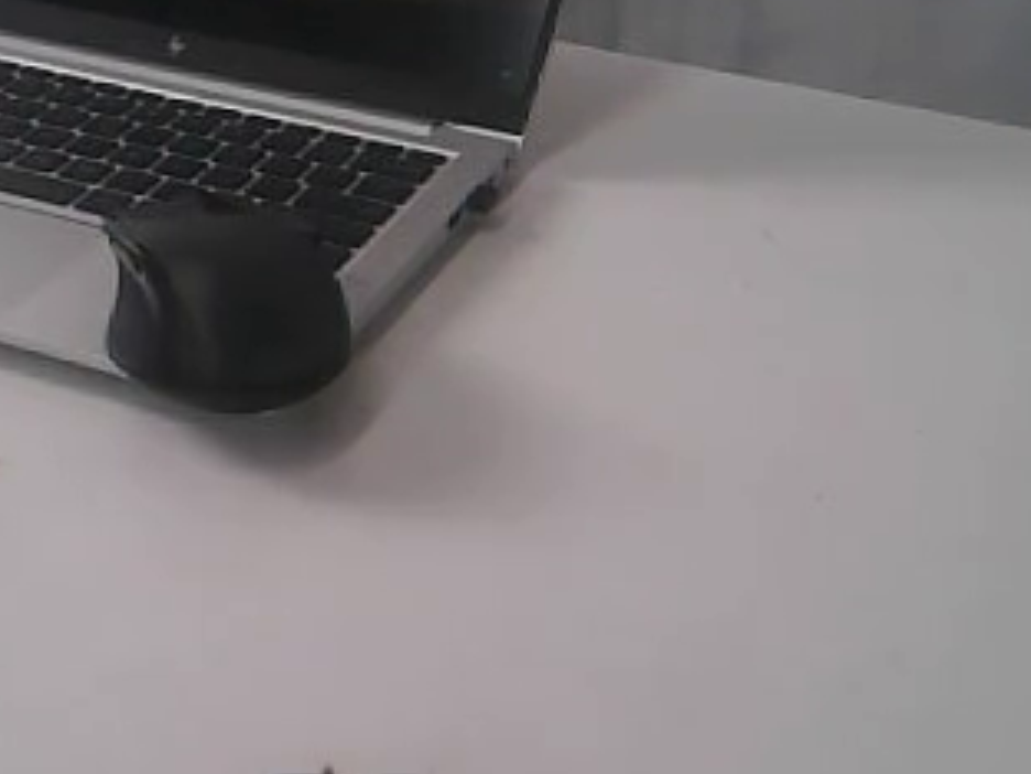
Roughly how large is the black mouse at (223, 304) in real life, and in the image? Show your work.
True size ≈ 6.4 cm
Edge pixels: (116, 307), (343, 301)
Size in pixels = √((343 - 116)² + (307 - 301)²) = 227 px
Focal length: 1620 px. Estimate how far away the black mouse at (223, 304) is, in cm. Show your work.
Distance from the camera = focal length × true size / size in pixels = 1620 × 6.4 / 227 = 45.7 cm
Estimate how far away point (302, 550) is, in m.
0.418
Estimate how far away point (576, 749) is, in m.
0.362
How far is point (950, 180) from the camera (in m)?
0.631
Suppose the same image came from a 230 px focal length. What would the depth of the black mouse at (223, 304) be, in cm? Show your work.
Distance from the camera = focal length × true size / size in pixels = 230 × 6.4 / 227 = 6.5 cm
